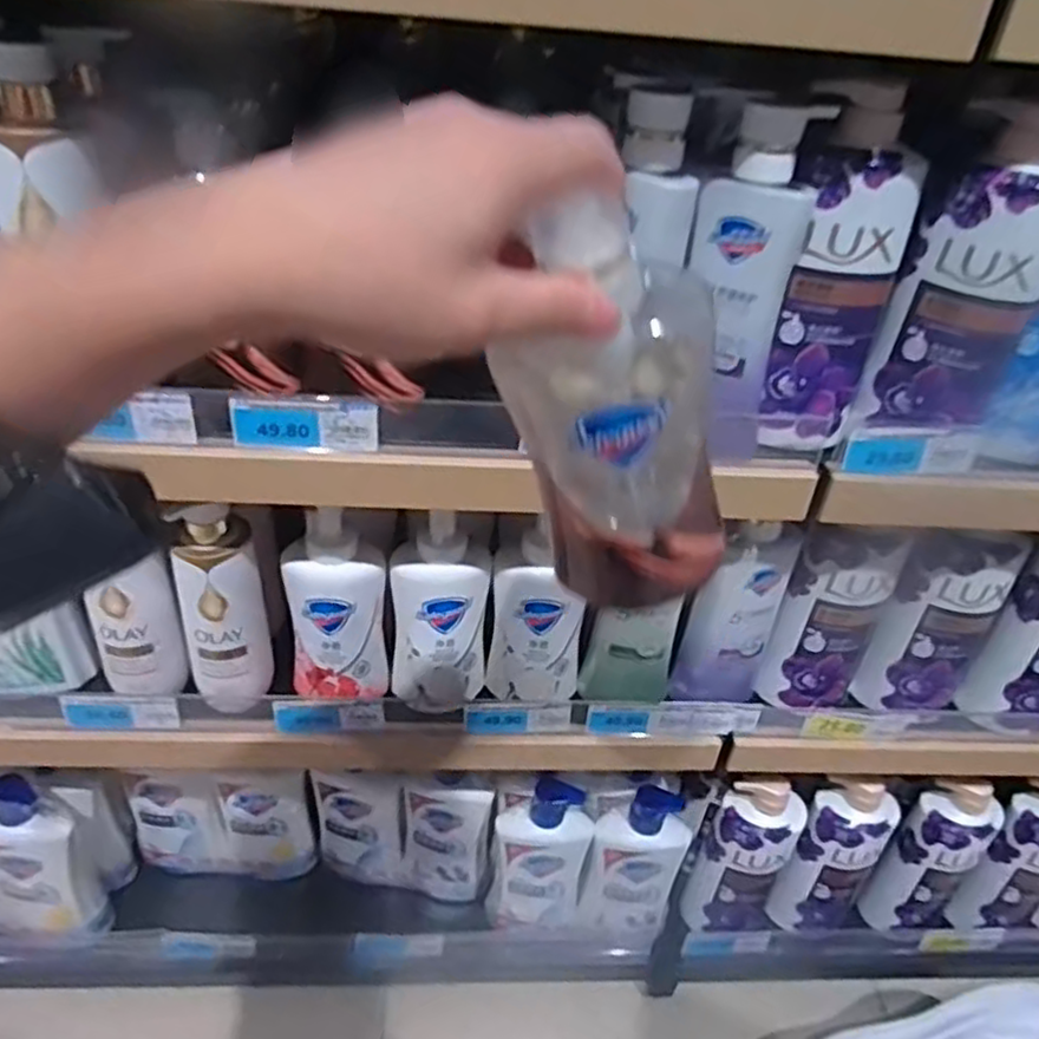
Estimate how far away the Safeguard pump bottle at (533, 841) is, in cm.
90.9
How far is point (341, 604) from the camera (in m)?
0.689
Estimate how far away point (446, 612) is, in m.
0.702
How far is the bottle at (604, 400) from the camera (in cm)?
33.9
